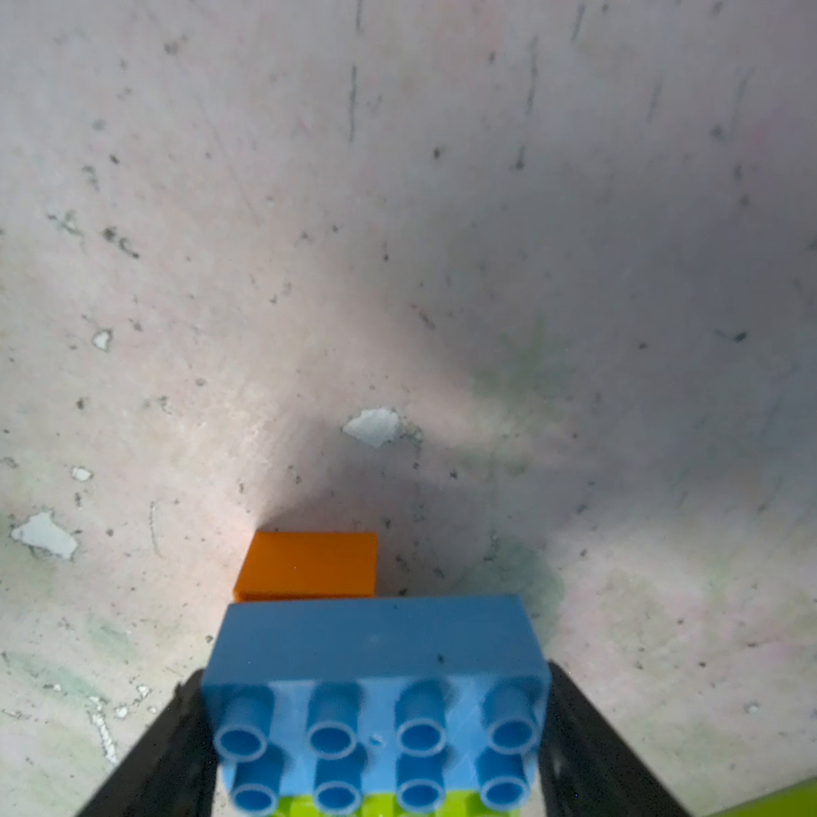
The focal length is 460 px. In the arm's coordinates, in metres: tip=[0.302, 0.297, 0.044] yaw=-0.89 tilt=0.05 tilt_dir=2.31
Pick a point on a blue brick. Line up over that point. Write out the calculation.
Blue brick: pixel (365, 696)
Where the gripper would land: (367, 684)
Offset right in the image ≈ 0.000 m
Offset up in the image ≈ 0.014 m, after correcting for the viewing angle (in raw pixels, the point is below the landing spot)
Image right, in the arm's axes = (cos(yaw), sin(yaw)) = (cos(-0.89), sin(-0.89)) = (0.629, -0.777)
Image up, in the arm's axes = (-sin(yaw), cos(yaw)) = (0.777, 0.629)
Move = offset right · image right + offset up · image up = 0.000 · (0.629, -0.777) + 0.014 · (0.777, 0.629) = (0.011, 0.009) m
Target = tip + move = (0.302, 0.297) + (0.011, 0.009) = (0.313, 0.306) m
Length of the move = √(0.011² + 0.009²) = 0.014 m
Lined up already (within 0.02 m)? 0.014 < 0.02, so yes
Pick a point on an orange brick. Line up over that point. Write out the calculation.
Orange brick: pixel (297, 566)
Where the gripper would land: (367, 684)
Offset right in the image ≈ -0.018 m
Offset up in the image ≈ 0.011 m
Image right, in the arm's axes = (cos(yaw), sin(yaw)) = (cos(-0.89), sin(-0.89)) = (0.629, -0.777)
Image up, in the arm's axes = (-sin(yaw), cos(yaw)) = (0.777, 0.629)
Move = offset right · image right + offset up · image up = -0.018 · (0.629, -0.777) + 0.011 · (0.777, 0.629) = (-0.003, 0.021) m
Target = tip + move = (0.302, 0.297) + (-0.003, 0.021) = (0.299, 0.318) m
Length of the move = √((-0.003)² + 0.021²) = 0.021 m
Lined up already (within 0.02 m)? 0.021 ≥ 0.02, so no
